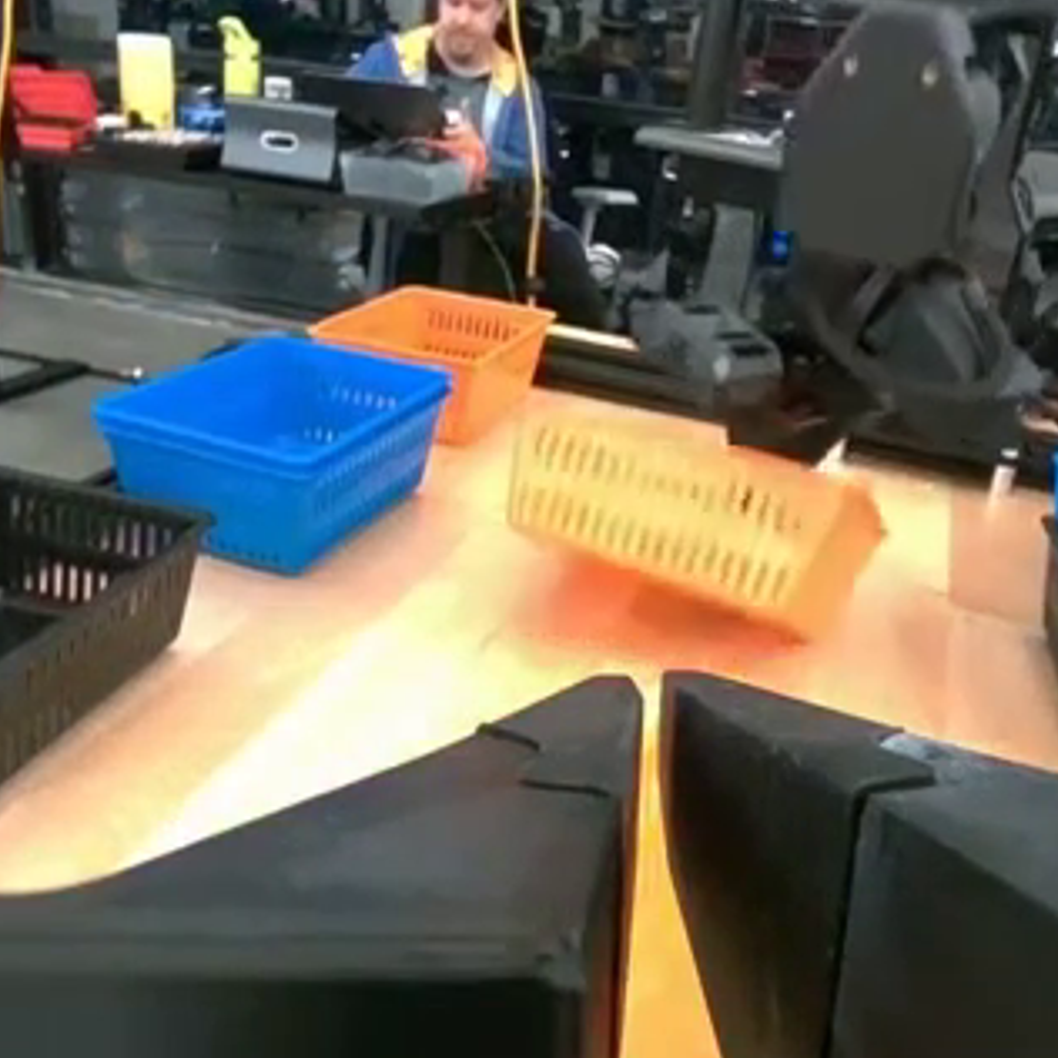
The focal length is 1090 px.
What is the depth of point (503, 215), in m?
2.42
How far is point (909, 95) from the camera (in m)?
0.35
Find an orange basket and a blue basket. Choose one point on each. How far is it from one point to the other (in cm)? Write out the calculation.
Orange basket: pixel (751, 534), depth ≈ 44.7 cm
Blue basket: pixel (239, 467), depth ≈ 48.7 cm
Difference across the image ≈ 22.5 cm
Depth difference = 48.7 - 44.7 = 4.0 cm
Distance = √(difference across the image² + depth difference²) = √(22.5² + 4.0²) = 22.9 cm
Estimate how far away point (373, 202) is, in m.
1.99
